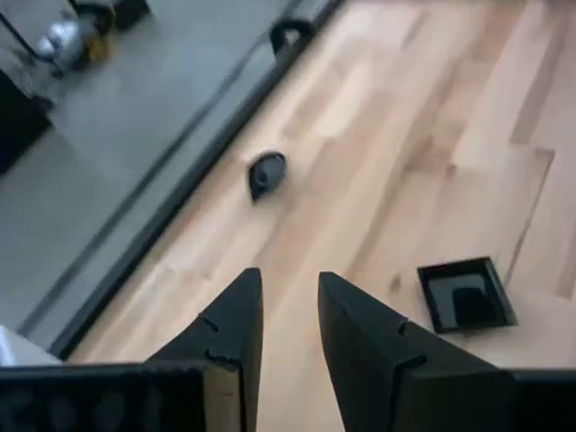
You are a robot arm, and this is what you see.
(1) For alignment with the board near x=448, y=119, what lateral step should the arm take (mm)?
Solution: About 211 millimeters right.
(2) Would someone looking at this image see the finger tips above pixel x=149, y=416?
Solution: Yes.
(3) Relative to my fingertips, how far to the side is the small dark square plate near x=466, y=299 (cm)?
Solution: 16.6 centimeters right or so.
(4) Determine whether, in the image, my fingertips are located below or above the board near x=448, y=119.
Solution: In the image, the fingertips are below the board near x=448, y=119.
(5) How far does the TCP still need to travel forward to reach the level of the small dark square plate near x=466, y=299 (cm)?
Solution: 18.9 centimeters ahead.
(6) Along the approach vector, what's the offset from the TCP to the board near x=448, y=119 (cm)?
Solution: That'd be 36.9 centimeters.
